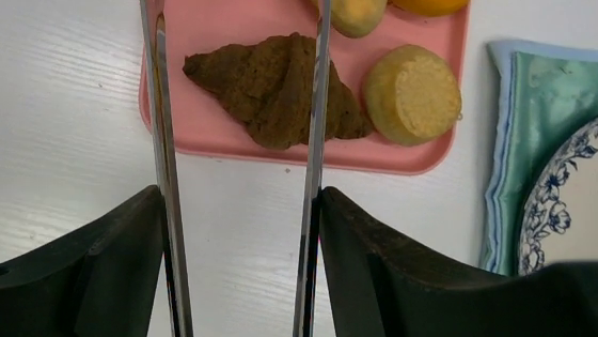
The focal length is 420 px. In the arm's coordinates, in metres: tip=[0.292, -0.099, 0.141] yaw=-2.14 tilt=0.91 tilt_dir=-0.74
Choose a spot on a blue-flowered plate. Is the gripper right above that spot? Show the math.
Blue-flowered plate: at (559, 231)
Going straight down, the gripper lands at: (209, 175)
Gap right in the image ~ 0.270 m
Gap up in the image ~ -0.049 m
Image right, in the arm's axes = (cos(yaw), sin(yaw)) = (cos(-2.14), sin(-2.14)) = (-0.539, -0.842)
Image up, in the arm's axes = (-sin(yaw), cos(yaw)) = (0.842, -0.539)
Move = gap right * image right + gap up * image up = 0.270 * (-0.539, -0.842) + (-0.049) * (0.842, -0.539) = (-0.187, -0.201) m
Target = tip + move = (0.292, -0.099) + (-0.187, -0.201) = (0.105, -0.300) m
Length of the move = sqrt((-0.187)**2 + (-0.201)**2) = 0.275 m
Lined up (within 0.02 m)? 0.275 >= 0.02, so no
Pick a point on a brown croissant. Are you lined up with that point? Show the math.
Brown croissant: at (262, 81)
Going straight down, the gripper lands at: (209, 175)
Gap right in the image ~ 0.026 m
Gap up in the image ~ 0.054 m
Image right, in the arm's axes = (cos(yaw), sin(yaw)) = (cos(-2.14), sin(-2.14)) = (-0.539, -0.842)
Image up, in the arm's axes = (-sin(yaw), cos(yaw)) = (0.842, -0.539)
Move = gap right * image right + gap up * image up = 0.026 * (-0.539, -0.842) + 0.054 * (0.842, -0.539) = (0.031, -0.051) m
Target = tip + move = (0.292, -0.099) + (0.031, -0.051) = (0.323, -0.150) m
Length of the move = sqrt(0.031**2 + (-0.051)**2) = 0.060 m
Lined up (within 0.02 m)? 0.060 >= 0.02, so no
